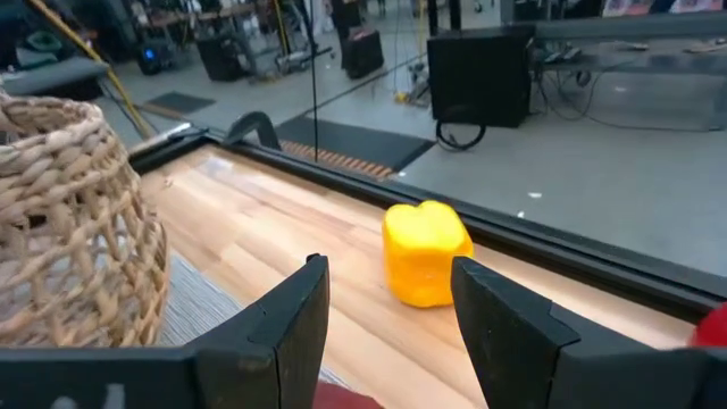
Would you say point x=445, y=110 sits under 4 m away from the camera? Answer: yes
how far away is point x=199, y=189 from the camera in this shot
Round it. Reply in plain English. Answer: About 0.5 m.
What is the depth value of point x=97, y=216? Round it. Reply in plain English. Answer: 0.2 m from the camera.
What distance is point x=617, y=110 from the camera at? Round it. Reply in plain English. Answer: Maybe 2.3 m.
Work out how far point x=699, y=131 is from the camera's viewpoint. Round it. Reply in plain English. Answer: 2.0 m or so.
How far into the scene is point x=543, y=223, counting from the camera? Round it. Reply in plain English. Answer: Its depth is about 1.6 m.
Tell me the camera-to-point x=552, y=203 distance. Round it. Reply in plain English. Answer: I'd estimate 1.7 m.
